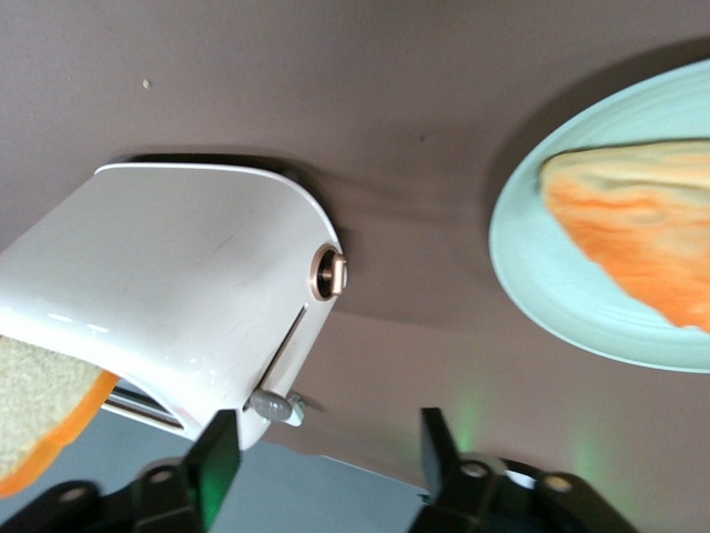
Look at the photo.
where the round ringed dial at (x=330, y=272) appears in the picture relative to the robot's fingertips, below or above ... above
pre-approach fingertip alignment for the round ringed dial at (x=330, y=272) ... 1.2 centimetres to the left; 3.1 centimetres up
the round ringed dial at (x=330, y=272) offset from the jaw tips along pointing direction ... 14.6 centimetres
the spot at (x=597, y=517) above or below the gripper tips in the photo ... below
